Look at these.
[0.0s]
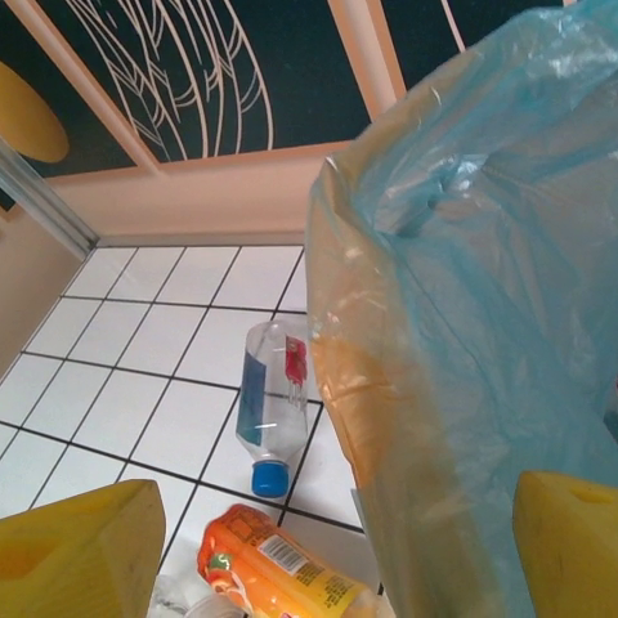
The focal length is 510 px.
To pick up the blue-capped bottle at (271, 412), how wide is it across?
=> Close to 5.9cm.
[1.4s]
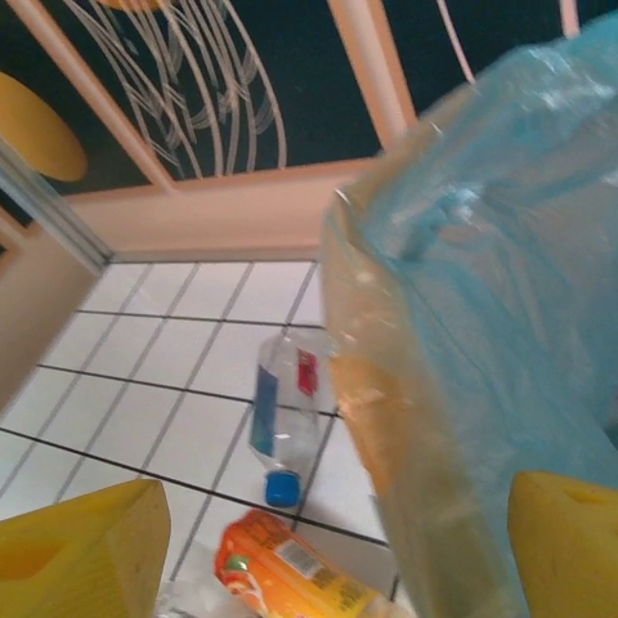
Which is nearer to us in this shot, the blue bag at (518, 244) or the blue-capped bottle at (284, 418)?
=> That's the blue bag.
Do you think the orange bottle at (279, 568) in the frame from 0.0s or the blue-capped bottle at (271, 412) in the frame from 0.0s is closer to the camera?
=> The closer one is the orange bottle.
